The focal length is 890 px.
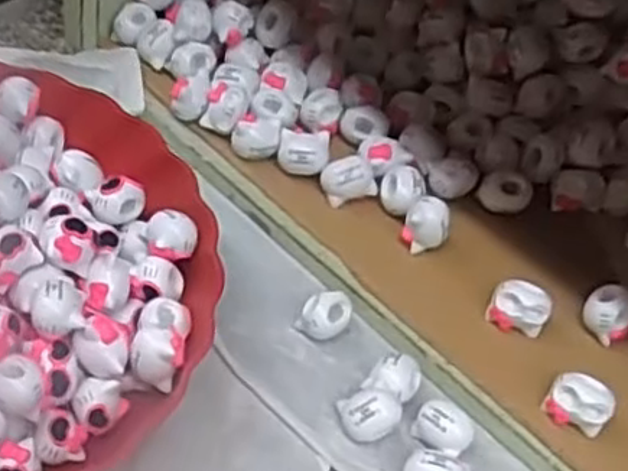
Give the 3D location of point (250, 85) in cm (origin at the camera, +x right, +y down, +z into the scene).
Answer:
(-3.5, -8.0, 48.7)

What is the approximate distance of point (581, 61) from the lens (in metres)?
0.515

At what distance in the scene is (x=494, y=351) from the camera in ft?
1.397

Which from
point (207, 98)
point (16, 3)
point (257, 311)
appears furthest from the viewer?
point (16, 3)

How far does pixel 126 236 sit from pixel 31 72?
101mm

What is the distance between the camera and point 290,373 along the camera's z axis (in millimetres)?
413

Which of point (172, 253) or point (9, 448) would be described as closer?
point (9, 448)

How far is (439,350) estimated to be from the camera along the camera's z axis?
424 mm

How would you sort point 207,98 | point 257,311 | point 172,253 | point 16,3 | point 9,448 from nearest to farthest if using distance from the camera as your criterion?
point 9,448 < point 172,253 < point 257,311 < point 207,98 < point 16,3

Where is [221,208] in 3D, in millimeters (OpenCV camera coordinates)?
(-49, -14, 470)

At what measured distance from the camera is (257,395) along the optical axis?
398 mm

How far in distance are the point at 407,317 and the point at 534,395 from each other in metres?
0.066

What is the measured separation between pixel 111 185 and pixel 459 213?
18.0 cm

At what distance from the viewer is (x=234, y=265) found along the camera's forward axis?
0.452 meters

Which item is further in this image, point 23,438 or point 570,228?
point 570,228

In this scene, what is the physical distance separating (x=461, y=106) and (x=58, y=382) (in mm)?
277

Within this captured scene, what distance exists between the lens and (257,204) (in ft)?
1.535

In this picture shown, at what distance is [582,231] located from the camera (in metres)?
0.486

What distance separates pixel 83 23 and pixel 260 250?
0.171m

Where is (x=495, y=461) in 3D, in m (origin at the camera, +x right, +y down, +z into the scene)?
(0.079, 0.101, 0.405)

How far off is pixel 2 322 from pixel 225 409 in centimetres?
11.3

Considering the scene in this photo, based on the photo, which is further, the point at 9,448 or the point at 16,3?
the point at 16,3

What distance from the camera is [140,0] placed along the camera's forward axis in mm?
511
